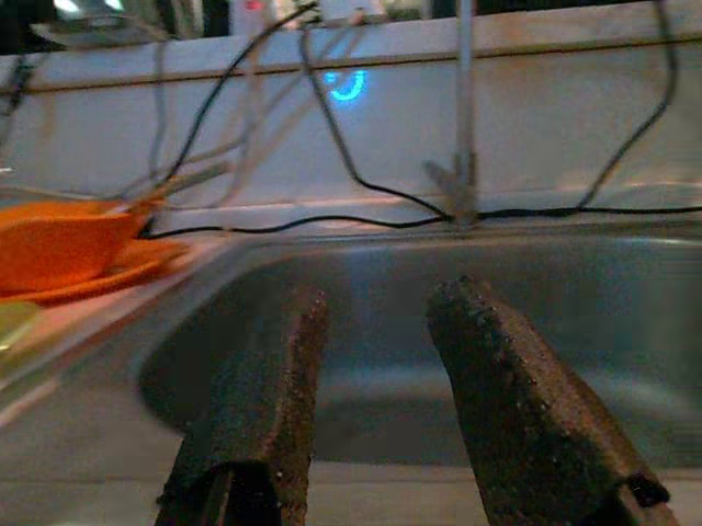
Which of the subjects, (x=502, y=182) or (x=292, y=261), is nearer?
(x=292, y=261)

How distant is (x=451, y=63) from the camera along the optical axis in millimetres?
496

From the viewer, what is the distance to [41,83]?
20.95 inches

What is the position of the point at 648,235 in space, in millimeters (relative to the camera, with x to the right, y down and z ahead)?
(302, -24, 439)

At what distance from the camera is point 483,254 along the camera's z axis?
18.45 inches

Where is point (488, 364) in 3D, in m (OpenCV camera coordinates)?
(0.024, 0.018, 0.075)

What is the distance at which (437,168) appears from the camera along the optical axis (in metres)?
0.46

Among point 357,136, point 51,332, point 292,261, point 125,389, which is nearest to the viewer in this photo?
point 125,389

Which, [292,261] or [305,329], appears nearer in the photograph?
[305,329]

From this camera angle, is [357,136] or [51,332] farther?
[357,136]

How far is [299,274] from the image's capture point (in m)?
0.46

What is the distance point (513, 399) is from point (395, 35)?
495 mm

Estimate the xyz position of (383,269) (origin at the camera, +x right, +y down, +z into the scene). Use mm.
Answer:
(36, 11, 474)

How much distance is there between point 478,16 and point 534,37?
0.07 meters

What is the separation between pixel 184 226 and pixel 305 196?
157mm

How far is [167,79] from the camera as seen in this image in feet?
1.70

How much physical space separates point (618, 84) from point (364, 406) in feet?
1.52

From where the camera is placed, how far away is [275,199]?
0.55 meters

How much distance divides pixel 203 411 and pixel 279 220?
0.50 meters

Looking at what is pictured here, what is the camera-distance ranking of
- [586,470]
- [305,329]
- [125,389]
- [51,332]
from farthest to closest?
[51,332]
[125,389]
[305,329]
[586,470]

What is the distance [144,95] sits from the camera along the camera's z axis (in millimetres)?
522

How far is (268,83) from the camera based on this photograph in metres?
0.51
